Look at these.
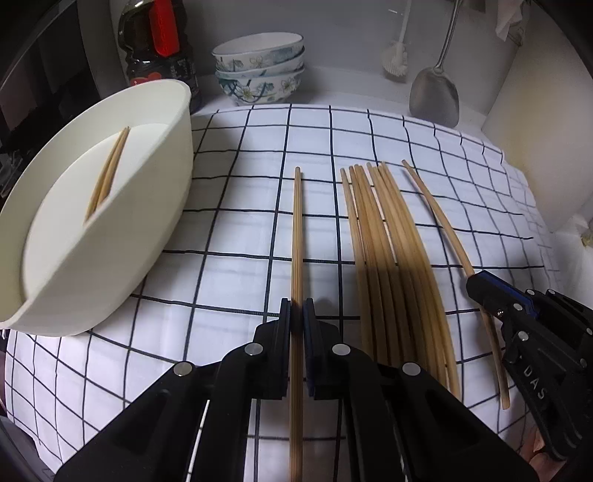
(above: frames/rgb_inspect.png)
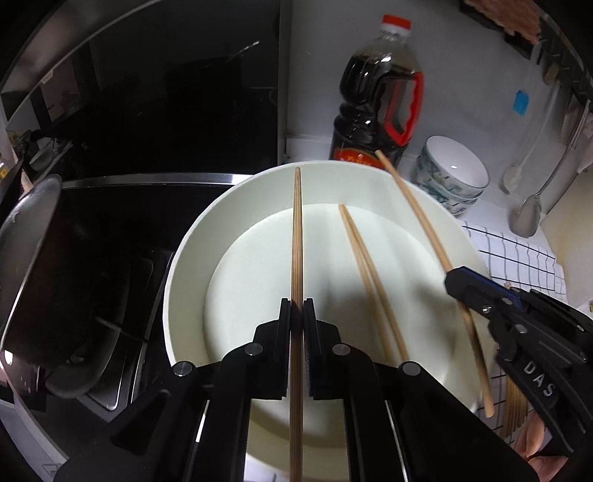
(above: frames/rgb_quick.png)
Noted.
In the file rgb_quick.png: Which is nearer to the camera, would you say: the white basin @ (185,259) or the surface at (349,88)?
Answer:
The white basin @ (185,259)
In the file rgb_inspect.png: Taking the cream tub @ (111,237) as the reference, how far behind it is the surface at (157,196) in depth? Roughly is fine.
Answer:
3 centimetres
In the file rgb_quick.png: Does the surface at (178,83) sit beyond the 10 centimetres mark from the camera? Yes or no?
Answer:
Yes
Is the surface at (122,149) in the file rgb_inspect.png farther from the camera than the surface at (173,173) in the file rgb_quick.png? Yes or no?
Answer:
No
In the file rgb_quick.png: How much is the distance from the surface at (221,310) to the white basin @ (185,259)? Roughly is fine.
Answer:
6 centimetres
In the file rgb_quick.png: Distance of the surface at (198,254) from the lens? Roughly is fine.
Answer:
19 centimetres
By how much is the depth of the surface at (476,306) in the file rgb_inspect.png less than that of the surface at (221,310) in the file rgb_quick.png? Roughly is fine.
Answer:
6 centimetres
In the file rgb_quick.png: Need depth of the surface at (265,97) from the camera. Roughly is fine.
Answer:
22 centimetres
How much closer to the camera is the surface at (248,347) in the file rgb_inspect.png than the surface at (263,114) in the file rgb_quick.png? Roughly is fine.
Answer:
17 centimetres
